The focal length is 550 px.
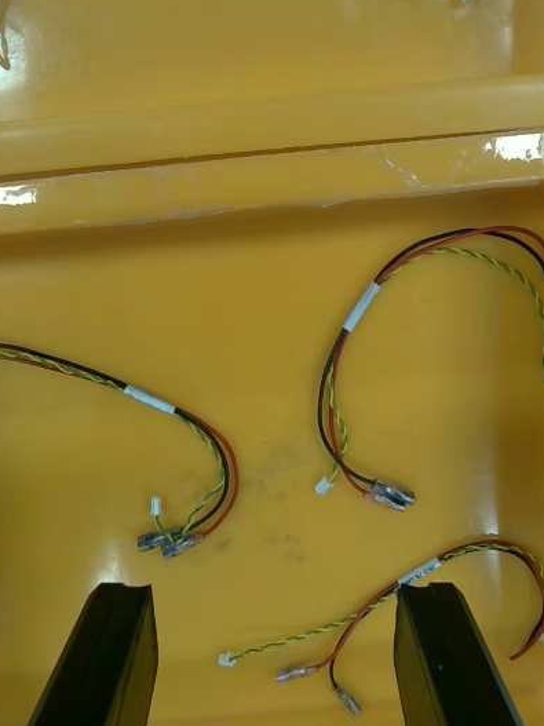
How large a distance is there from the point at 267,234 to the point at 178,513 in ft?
0.457

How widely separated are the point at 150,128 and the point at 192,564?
207 mm

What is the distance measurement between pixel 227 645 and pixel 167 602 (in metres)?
0.041

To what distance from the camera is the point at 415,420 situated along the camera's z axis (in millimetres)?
255

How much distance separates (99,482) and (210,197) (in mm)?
158

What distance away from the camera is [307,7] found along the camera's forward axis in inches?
8.00

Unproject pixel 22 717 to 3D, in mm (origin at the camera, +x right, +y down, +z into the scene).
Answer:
(-136, 193, 304)

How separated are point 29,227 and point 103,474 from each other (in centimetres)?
13.4

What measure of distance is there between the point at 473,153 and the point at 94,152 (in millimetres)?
114

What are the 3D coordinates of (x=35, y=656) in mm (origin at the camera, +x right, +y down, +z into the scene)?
(-124, 154, 292)

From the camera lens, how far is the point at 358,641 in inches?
11.47

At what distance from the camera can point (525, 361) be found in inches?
9.75

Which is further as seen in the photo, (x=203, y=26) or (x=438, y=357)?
(x=438, y=357)

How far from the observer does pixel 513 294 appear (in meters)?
0.238

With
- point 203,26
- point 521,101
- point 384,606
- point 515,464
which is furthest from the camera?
point 384,606

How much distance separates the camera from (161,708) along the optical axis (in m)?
0.303

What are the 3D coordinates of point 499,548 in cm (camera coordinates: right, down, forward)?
(11.4, 9.3, 27.6)

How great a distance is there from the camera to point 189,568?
0.277m

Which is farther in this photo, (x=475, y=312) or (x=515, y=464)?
(x=515, y=464)

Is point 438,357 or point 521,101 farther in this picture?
point 438,357

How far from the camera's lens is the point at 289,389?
0.249m

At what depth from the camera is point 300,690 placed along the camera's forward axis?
0.300 metres

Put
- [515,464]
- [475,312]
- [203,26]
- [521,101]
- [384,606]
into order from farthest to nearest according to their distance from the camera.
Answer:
[384,606], [515,464], [475,312], [203,26], [521,101]
